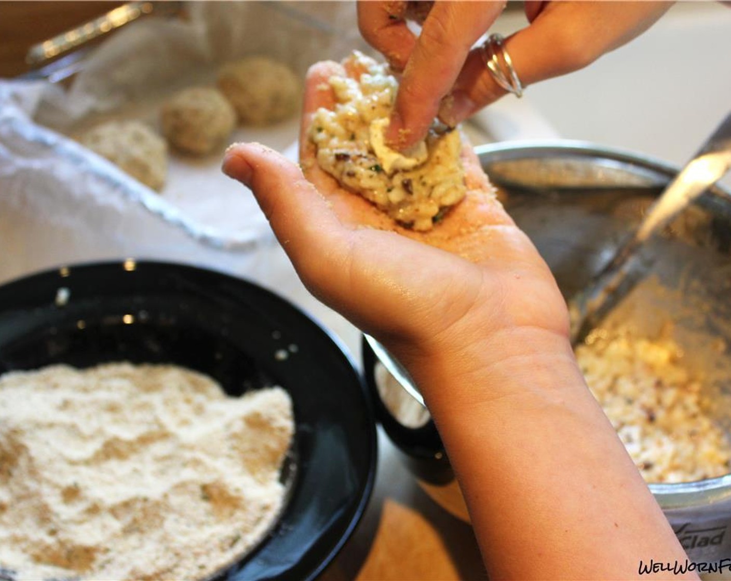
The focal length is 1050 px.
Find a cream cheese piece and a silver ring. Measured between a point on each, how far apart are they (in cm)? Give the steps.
Cream cheese piece: pixel (394, 155), depth ≈ 34.4 cm
Silver ring: pixel (501, 64), depth ≈ 34.5 cm
Difference across the image ≈ 4.6 cm
Depth difference = 34.5 - 34.4 = 0.1 cm
Distance = sqrt(difference across the image^2 + depth difference^2) = sqrt(4.6^2 + 0.1^2) = 4.6 cm
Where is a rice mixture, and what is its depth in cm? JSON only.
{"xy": [381, 164], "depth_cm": 34.4}
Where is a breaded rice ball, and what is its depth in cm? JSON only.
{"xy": [131, 150], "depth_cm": 49.8}
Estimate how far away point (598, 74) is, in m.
0.573
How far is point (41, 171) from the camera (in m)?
0.453
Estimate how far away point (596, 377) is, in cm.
41.7
